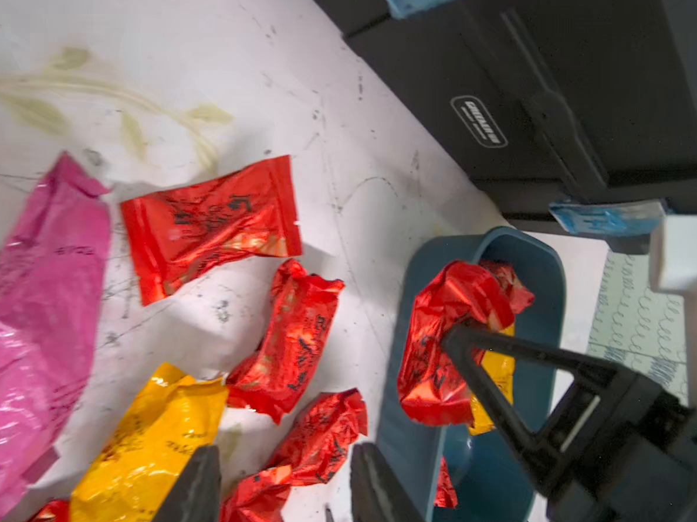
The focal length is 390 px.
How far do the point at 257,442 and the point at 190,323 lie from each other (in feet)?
0.313

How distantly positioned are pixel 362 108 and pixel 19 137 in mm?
225

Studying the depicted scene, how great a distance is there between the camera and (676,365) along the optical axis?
2.106 ft

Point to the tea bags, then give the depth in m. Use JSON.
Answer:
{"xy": [211, 227], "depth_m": 0.213}

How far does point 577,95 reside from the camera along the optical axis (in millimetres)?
257

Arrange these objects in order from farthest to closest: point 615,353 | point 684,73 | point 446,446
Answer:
1. point 615,353
2. point 446,446
3. point 684,73

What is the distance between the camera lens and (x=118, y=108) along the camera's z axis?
0.189 m

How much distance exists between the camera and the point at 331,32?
27.8 cm

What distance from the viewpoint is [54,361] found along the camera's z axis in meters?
0.140

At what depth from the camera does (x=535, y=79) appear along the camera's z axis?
245mm

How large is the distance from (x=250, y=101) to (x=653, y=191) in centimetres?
28.2

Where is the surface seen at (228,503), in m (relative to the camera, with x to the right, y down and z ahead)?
(-0.070, 0.129, 0.220)

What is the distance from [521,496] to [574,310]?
11.32 inches

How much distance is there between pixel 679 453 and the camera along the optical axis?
0.166m

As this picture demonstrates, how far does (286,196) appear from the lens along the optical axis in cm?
21.8

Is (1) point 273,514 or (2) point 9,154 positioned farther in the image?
(1) point 273,514

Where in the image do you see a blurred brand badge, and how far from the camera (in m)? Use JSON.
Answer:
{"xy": [478, 122], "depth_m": 0.310}

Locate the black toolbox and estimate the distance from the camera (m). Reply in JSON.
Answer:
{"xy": [613, 54], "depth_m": 0.226}

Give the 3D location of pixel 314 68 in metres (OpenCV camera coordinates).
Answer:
(-0.026, -0.127, 0.272)

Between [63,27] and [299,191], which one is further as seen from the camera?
[299,191]
